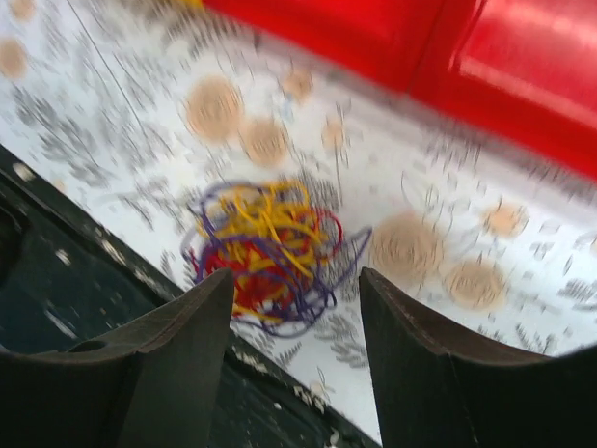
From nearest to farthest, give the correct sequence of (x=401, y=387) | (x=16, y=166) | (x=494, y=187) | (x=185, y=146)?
(x=401, y=387)
(x=494, y=187)
(x=185, y=146)
(x=16, y=166)

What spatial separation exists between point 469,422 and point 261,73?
8.59 inches

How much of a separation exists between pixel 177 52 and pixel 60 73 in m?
0.098

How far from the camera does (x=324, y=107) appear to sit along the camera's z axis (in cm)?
22.3

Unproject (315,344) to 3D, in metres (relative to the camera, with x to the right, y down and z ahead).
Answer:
(0.011, 0.076, 0.237)

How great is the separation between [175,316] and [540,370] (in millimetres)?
78

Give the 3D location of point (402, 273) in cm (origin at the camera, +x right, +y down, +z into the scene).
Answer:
(6.0, 2.9, 21.9)

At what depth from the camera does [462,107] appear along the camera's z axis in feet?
0.558

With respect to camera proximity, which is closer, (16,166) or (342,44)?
(342,44)

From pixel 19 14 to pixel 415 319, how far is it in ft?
1.136

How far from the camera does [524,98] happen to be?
0.156 metres

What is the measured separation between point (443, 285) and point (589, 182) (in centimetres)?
8.9

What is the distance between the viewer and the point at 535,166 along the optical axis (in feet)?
0.641

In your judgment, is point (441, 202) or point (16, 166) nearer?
point (441, 202)

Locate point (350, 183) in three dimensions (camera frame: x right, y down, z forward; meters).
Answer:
(0.030, -0.023, 0.223)

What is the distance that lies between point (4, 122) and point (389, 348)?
33.5 centimetres

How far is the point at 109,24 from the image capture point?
25.8cm

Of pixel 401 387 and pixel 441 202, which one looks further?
pixel 441 202

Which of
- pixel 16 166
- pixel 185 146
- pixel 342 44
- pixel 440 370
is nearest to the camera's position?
pixel 440 370

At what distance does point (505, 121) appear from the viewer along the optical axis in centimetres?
16.5

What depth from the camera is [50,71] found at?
27.5 centimetres

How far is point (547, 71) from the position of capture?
0.152 m

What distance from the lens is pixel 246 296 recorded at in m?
0.196
